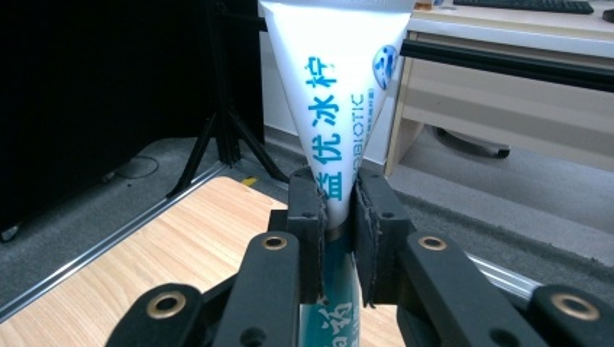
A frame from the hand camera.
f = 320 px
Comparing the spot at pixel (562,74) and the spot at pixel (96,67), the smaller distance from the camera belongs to the spot at pixel (562,74).
